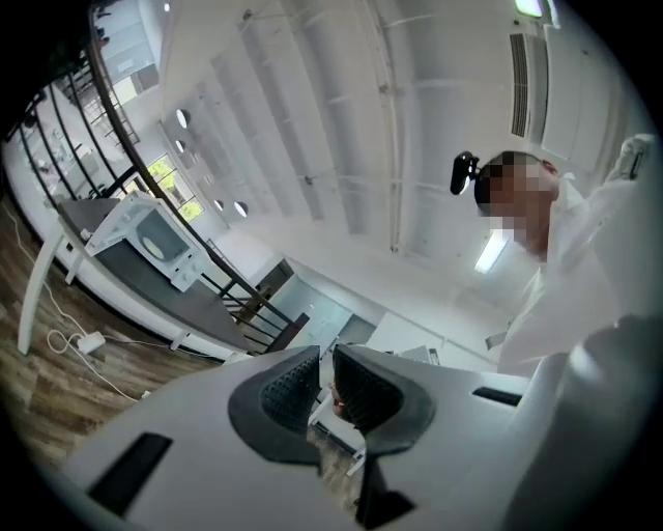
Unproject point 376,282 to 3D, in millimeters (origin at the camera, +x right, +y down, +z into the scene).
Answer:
(923, 278, 3055)

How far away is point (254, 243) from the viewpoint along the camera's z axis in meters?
5.43

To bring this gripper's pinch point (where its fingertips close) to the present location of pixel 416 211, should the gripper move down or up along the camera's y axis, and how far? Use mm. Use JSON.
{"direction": "up", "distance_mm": 1011}

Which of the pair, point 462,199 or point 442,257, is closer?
point 462,199

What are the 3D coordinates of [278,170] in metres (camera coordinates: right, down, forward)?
(-1.470, -2.770, 3.883)

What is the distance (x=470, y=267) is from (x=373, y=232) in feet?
7.02

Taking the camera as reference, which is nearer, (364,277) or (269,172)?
(364,277)

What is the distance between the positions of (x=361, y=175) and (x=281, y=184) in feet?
8.71

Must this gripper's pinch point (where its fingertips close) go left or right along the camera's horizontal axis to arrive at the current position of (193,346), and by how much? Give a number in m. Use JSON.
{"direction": "left", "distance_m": 1.437}

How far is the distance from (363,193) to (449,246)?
189.6 cm

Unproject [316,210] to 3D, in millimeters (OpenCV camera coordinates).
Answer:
(-393, -1666, 4276)

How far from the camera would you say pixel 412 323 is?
2.39 meters

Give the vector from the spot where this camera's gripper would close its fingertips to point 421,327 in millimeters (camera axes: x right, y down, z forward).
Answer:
(1497, 918, 2195)

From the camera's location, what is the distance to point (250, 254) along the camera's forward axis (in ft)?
16.79

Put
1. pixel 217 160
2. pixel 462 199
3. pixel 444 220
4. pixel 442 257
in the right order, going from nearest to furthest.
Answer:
pixel 462 199, pixel 444 220, pixel 442 257, pixel 217 160

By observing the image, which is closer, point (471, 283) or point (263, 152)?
point (471, 283)

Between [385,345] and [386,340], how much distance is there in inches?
3.39

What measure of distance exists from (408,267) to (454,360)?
1.89 m

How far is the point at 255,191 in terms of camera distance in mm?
5103

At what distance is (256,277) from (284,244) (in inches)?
53.46

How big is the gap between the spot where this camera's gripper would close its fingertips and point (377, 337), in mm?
2664

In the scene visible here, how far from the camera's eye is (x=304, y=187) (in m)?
3.83

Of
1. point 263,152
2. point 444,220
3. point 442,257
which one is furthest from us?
point 263,152

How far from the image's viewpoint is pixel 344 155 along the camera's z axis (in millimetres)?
2552

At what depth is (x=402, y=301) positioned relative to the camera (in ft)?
8.68

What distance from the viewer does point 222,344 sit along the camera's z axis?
750 millimetres

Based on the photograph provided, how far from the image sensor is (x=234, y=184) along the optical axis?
5.38 m
